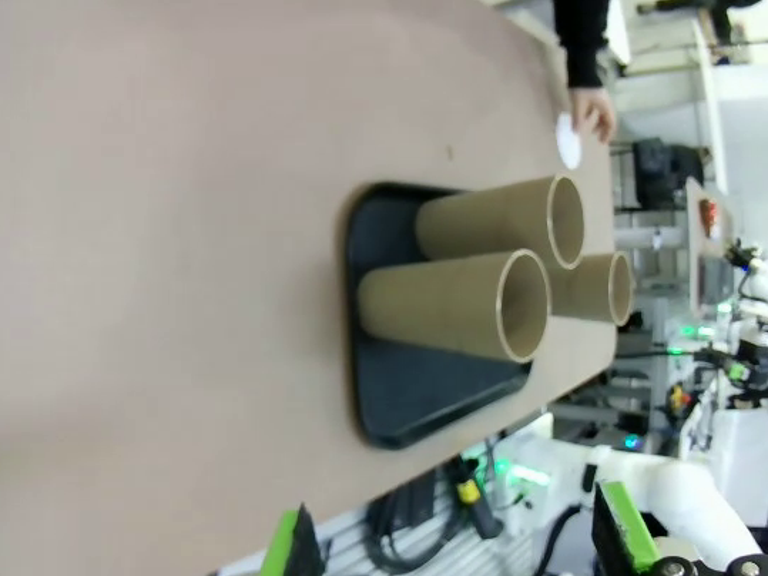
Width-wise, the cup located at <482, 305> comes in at 7.2 cm.
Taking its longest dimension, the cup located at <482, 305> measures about 16.5 cm.
